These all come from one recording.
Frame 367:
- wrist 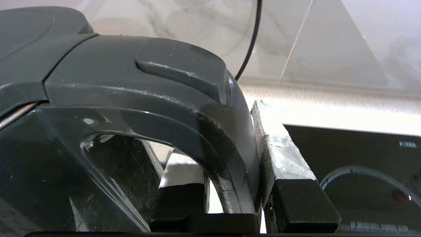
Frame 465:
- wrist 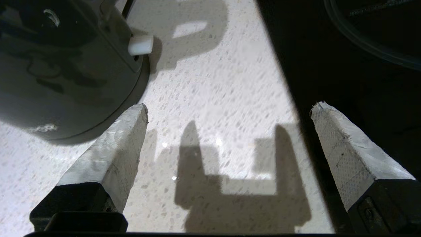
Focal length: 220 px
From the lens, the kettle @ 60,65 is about 0.130 metres away.
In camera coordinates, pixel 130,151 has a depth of 0.096 metres.
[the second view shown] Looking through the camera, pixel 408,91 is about 0.157 metres away.
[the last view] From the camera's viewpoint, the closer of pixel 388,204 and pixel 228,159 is pixel 388,204.
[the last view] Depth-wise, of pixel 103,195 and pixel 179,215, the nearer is pixel 103,195.
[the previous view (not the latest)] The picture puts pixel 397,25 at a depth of 0.315 metres.
